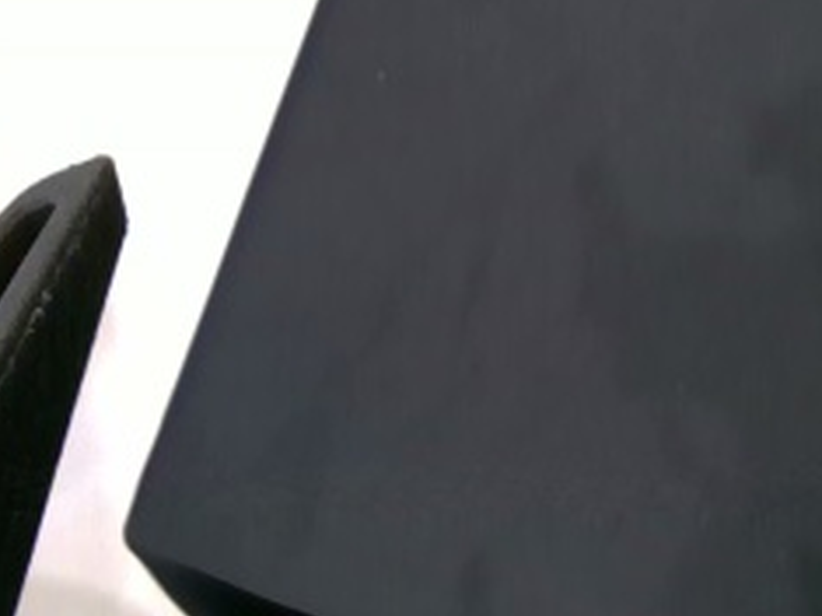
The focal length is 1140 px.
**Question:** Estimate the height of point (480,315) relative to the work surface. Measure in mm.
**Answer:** 0 mm

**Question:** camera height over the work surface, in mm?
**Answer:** 359 mm

